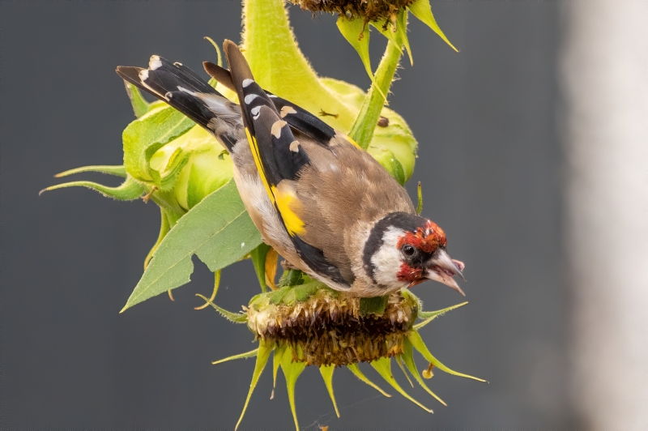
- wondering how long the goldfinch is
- 12.0 centimetres.
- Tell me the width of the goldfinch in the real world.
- 4.0 centimetres.
